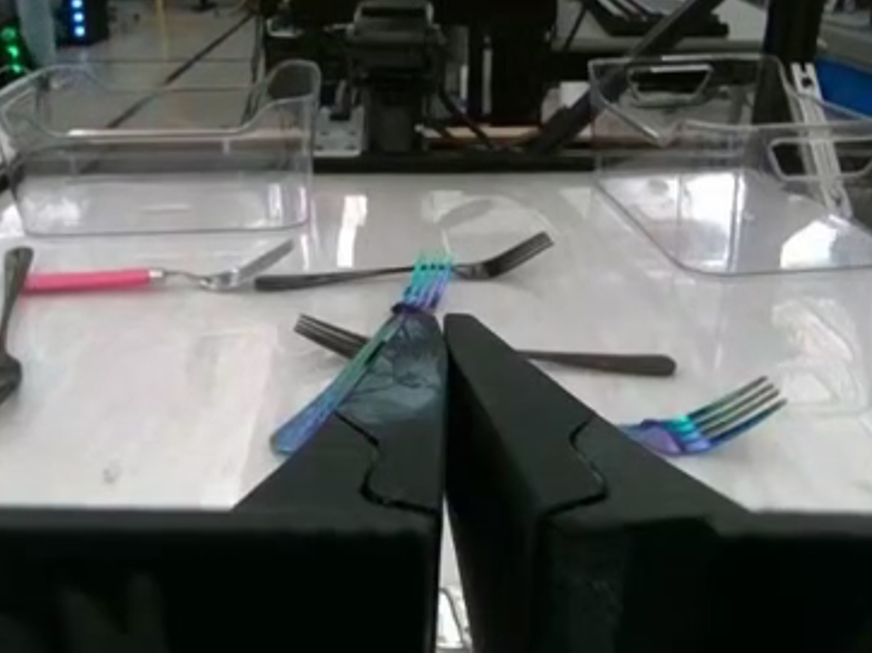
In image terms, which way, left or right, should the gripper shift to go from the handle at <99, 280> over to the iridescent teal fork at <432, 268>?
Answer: Right.
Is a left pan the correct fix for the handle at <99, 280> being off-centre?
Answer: Yes.
